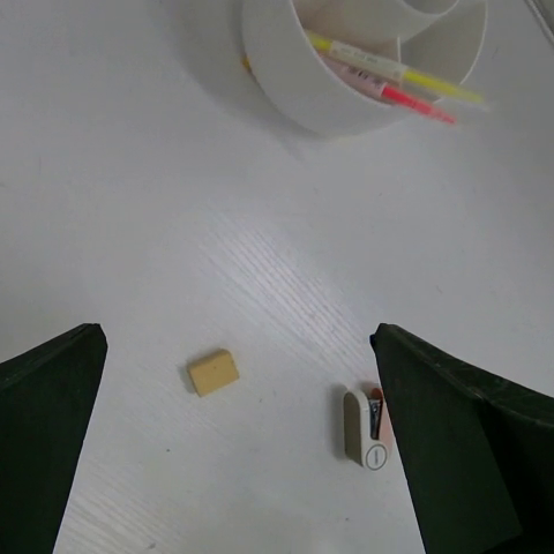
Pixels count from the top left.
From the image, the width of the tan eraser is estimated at 0.03 meters.
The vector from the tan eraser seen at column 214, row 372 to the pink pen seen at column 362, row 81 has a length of 0.21 meters.
